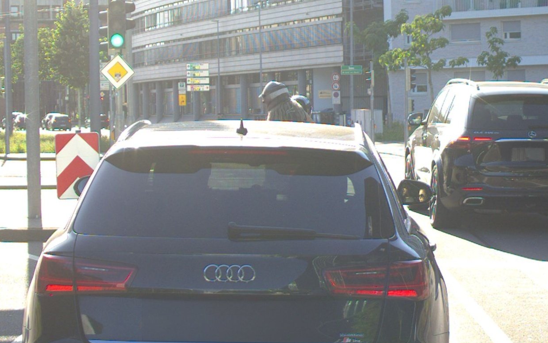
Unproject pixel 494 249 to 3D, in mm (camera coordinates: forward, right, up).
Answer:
(15960, 2320, -811)

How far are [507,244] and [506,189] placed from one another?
2.30 ft

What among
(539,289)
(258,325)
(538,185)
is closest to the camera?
(258,325)

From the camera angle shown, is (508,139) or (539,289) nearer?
(539,289)

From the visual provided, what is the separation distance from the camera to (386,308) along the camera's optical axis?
602cm

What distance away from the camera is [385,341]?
19.3ft

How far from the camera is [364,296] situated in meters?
5.91

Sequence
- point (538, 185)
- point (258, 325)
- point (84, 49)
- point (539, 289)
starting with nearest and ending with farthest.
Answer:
point (258, 325)
point (539, 289)
point (538, 185)
point (84, 49)

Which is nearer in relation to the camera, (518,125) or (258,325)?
(258,325)

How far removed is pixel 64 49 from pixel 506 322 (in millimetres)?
62599

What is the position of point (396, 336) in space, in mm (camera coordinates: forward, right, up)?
(5886, 472, -631)

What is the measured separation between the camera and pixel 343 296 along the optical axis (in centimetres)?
598

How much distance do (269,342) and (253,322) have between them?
186 millimetres

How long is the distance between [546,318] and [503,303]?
80 cm

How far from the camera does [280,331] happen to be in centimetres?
592

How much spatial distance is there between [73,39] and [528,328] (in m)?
62.6

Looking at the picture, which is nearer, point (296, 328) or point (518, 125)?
point (296, 328)

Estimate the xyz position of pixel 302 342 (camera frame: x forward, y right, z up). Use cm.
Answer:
(593, 11, -66)

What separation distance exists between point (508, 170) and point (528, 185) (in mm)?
277

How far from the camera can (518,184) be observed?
661 inches

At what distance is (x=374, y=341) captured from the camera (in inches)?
232

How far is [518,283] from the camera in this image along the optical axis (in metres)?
13.1

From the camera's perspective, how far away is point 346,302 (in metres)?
5.94
